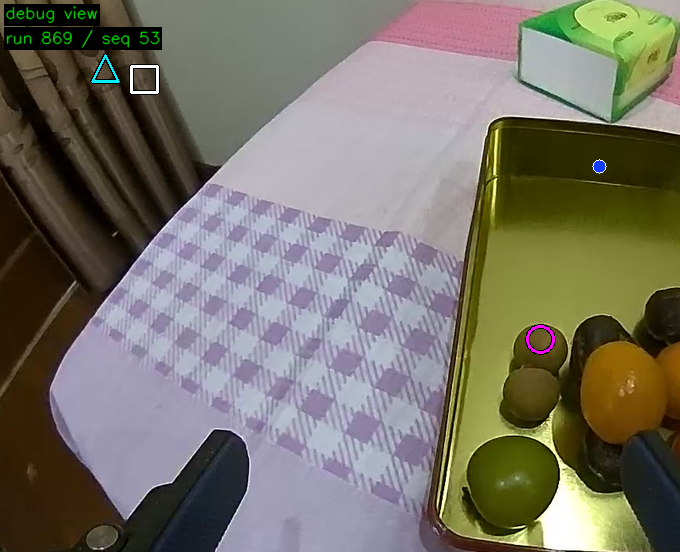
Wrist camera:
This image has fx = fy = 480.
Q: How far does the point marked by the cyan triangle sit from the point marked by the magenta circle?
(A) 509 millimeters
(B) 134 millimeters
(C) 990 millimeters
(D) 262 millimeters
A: C
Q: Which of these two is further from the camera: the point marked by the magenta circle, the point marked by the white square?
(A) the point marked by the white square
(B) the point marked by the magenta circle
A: A
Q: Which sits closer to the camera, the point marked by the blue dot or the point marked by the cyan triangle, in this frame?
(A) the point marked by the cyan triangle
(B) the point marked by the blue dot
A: B
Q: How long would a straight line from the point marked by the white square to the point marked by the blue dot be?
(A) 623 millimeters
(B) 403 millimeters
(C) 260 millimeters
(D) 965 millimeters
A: D
